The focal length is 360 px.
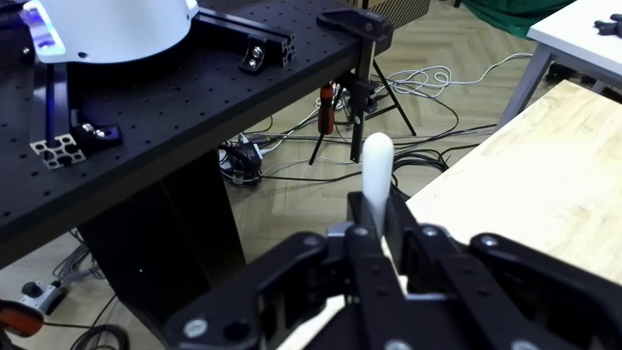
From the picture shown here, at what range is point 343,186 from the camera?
143.9 centimetres

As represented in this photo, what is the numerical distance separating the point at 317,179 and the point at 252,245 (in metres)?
0.385

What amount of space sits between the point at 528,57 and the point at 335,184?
1.577 m

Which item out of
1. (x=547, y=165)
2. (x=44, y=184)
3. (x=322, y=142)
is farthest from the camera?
(x=322, y=142)

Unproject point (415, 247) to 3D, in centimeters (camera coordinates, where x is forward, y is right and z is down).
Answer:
(12.4, 3.6, 2.4)

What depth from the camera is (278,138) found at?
1618 millimetres

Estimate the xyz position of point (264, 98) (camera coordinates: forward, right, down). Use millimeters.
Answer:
(401, -55, -89)

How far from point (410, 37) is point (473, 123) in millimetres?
847

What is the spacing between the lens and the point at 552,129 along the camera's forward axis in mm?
652

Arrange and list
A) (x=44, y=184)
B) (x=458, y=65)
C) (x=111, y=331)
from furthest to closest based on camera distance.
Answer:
(x=458, y=65), (x=111, y=331), (x=44, y=184)

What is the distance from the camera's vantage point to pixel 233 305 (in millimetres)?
91

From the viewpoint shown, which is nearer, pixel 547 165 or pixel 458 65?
pixel 547 165

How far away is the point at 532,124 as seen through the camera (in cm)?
66.0

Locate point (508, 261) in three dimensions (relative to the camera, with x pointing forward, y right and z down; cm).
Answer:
(11.0, 6.1, 2.6)

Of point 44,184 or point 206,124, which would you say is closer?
point 44,184

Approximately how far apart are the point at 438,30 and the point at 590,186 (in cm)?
207.1

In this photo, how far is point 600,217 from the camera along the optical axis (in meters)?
0.523

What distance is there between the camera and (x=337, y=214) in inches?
53.09

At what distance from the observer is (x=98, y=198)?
1.048 ft

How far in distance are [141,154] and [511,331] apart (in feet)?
1.068

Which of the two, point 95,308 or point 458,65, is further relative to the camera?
point 458,65

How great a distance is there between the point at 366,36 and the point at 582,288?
0.419m

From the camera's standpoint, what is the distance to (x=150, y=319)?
0.675 meters
